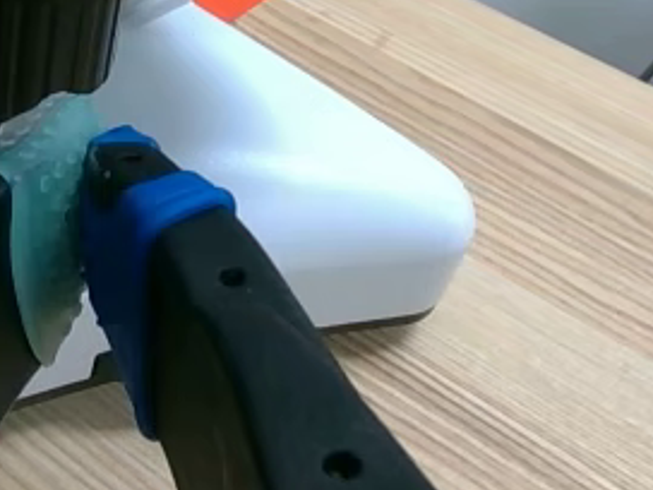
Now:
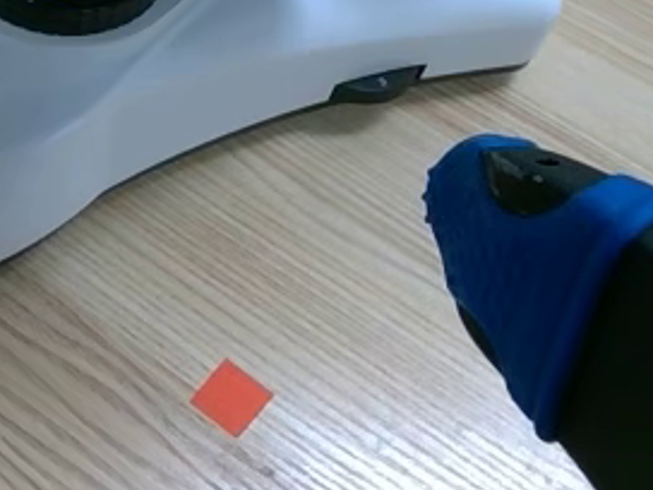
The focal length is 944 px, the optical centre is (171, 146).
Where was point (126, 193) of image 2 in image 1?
out of view
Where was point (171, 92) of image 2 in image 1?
out of view
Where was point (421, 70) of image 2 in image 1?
hidden
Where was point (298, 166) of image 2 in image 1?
out of view
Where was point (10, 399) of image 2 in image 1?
out of view
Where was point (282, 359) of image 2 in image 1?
out of view
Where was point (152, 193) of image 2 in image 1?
out of view
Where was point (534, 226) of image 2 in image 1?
on the gripper
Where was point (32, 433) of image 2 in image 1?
out of view
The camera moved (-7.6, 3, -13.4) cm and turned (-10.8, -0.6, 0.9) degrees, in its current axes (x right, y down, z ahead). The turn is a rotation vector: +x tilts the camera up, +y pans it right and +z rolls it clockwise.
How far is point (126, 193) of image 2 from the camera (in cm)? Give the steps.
In image 1: out of view, so can't triangulate
Depth by eye ≈ 33.5 cm
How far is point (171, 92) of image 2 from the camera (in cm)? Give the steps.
In image 1: out of view, so can't triangulate
Depth by eye ≈ 30.3 cm
